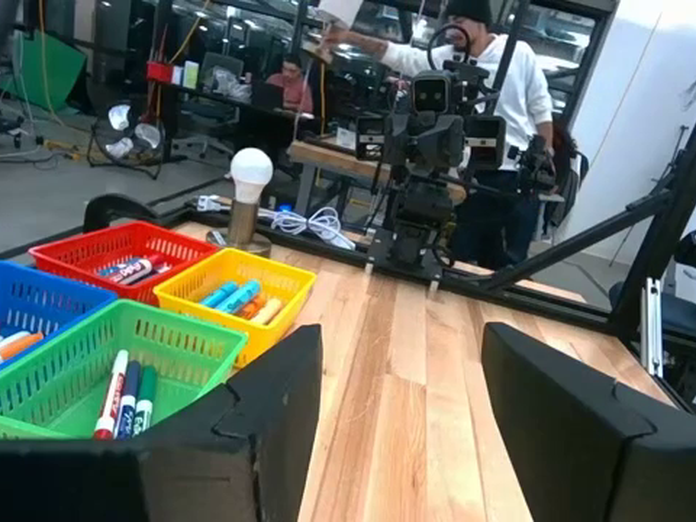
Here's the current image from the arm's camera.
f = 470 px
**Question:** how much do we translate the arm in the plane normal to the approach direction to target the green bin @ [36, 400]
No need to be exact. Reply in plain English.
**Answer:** Shift 23cm left and 14cm down.

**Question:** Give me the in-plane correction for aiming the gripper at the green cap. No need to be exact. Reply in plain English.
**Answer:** 18cm left and 16cm down in the gripper's own frame.

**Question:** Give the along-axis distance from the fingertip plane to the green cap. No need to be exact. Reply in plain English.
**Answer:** 23cm forward.

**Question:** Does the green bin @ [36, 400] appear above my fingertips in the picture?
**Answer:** No.

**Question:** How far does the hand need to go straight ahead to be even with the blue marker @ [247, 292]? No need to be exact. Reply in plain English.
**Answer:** About 37cm, forward only.

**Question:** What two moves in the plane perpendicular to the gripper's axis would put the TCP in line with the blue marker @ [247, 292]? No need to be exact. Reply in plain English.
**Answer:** To line the gripper up with the blue marker @ [247, 292] in its own frame, it should move 14cm left and 14cm down.

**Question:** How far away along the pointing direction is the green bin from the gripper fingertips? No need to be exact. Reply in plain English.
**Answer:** Roughly 16cm.

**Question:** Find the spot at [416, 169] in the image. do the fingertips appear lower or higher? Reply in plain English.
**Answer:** The fingertips are lower in the image.

